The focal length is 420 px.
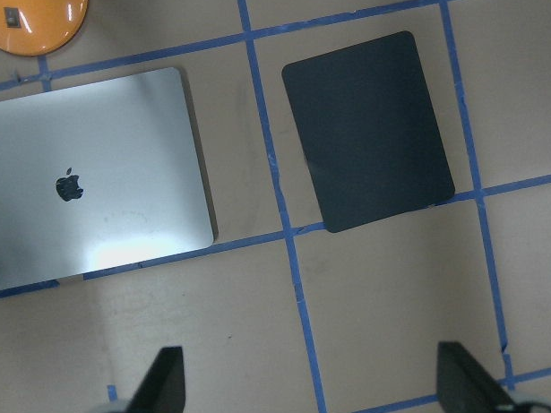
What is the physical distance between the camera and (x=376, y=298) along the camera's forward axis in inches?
20.05

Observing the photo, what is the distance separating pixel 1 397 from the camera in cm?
50.4

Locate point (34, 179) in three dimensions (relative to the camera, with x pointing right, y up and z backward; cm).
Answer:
(-28.0, 3.1, -48.3)

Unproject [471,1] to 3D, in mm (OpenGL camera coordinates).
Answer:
(235, 246, -495)

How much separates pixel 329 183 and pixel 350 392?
0.260 metres

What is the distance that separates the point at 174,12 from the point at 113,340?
1.304 feet

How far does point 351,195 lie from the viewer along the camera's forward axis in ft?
1.638

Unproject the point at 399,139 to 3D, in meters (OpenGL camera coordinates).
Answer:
(0.148, 0.080, -0.497)

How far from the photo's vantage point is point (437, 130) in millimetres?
499

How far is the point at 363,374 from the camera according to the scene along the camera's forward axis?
51.4 cm

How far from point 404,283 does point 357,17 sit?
1.064 feet

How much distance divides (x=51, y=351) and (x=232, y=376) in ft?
0.721

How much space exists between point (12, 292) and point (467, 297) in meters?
0.550

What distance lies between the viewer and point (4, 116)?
1.572 feet

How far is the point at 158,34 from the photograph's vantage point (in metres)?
0.486

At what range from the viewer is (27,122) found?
1.576 feet

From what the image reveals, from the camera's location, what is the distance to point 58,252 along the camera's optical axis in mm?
489

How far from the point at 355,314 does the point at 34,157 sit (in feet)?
1.386
